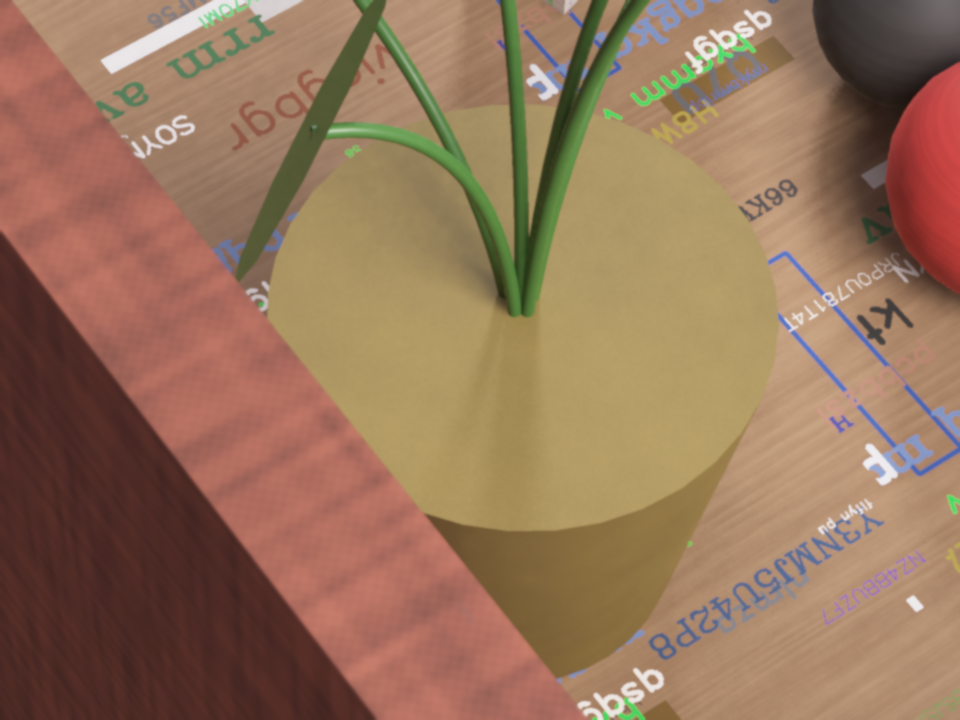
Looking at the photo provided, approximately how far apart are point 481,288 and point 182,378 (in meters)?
0.55

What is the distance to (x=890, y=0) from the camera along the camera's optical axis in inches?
44.98

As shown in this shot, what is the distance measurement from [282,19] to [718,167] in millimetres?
151

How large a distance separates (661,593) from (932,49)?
0.644 feet

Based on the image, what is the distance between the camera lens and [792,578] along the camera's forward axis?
1099 mm

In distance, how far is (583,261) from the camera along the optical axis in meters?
1.01

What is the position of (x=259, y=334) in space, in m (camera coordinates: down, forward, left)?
(-0.003, 0.456, 0.027)

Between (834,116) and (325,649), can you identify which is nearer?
(325,649)

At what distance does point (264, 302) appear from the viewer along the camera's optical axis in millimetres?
1148

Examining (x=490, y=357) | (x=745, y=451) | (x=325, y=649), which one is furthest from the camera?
(x=745, y=451)

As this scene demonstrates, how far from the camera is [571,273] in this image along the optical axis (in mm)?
1006

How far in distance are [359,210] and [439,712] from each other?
23.39 inches

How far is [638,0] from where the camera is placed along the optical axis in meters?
0.87

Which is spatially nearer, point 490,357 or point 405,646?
point 405,646

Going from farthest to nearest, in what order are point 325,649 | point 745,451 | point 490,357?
point 745,451
point 490,357
point 325,649

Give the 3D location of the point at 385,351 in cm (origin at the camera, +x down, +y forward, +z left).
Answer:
(-0.2, 99.2, 2.5)

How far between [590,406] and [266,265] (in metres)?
0.20

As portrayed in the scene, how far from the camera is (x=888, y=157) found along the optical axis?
114.0 cm

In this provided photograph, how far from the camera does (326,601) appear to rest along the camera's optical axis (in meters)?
0.44

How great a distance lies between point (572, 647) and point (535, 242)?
143mm

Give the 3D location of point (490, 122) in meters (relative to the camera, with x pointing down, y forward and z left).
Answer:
(-0.066, 1.033, -0.003)

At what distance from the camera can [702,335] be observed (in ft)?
3.27
